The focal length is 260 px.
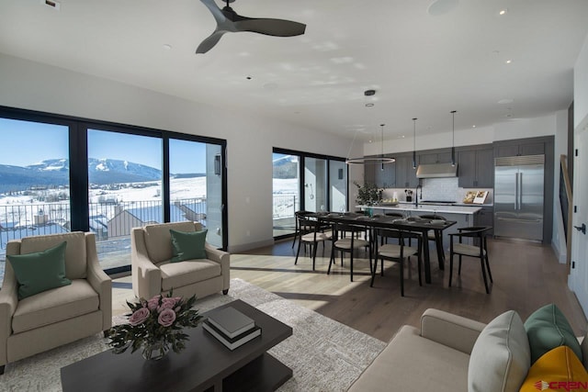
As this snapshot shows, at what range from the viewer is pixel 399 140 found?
8812 mm

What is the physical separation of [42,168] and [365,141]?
840 centimetres

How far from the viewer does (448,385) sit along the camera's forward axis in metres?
1.22

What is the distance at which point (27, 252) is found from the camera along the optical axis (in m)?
2.50

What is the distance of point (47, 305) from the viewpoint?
2.18 meters

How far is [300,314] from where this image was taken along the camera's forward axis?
2.85 meters

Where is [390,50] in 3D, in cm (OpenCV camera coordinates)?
(112, -169, 308)

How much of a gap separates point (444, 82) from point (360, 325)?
367 centimetres

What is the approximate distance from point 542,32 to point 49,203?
6.22m

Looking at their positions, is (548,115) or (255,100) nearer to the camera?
(255,100)

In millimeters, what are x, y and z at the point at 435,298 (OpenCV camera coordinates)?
(1717, 1253, 3221)

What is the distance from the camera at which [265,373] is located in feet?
6.13

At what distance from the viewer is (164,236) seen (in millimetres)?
3449

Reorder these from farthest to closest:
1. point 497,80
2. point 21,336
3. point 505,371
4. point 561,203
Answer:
point 561,203
point 497,80
point 21,336
point 505,371

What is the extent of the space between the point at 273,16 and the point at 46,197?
376 cm

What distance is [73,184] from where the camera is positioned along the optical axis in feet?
12.2

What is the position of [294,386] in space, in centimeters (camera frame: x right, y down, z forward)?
(0, 133, 185)

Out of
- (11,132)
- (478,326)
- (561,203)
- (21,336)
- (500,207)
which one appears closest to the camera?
(478,326)

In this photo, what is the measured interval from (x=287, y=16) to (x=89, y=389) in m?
3.06

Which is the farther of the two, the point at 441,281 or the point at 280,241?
the point at 280,241

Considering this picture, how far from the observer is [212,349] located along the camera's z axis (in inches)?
64.7

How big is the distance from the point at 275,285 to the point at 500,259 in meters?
4.22
